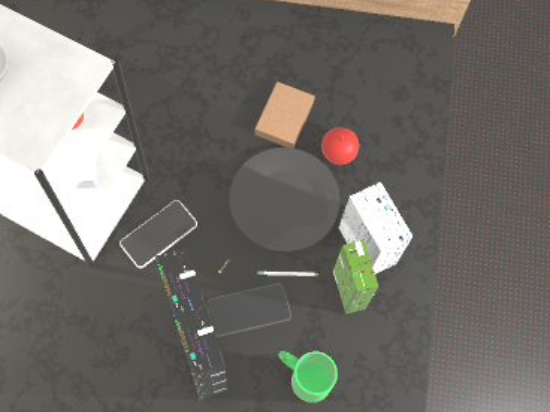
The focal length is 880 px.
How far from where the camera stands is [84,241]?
5.499 feet

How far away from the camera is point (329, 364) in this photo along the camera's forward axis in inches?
61.25

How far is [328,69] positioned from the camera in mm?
1828

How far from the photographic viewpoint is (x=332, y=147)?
1703 millimetres

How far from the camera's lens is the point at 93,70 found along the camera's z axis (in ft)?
4.19

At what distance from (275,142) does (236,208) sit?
0.537ft

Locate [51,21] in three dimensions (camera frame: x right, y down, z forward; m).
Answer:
(-0.475, -0.392, 1.843)

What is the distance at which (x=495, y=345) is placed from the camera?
253.1cm

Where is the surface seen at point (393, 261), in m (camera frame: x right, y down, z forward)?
(0.220, 0.104, 1.661)

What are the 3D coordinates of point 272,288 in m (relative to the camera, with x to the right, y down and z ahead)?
(-0.005, 0.155, 1.660)

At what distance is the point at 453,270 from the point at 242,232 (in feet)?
3.58

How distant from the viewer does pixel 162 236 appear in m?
1.69

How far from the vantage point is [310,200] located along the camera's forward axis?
67.93 inches

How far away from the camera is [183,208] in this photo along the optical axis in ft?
5.60

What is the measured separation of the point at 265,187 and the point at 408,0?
49.3 cm
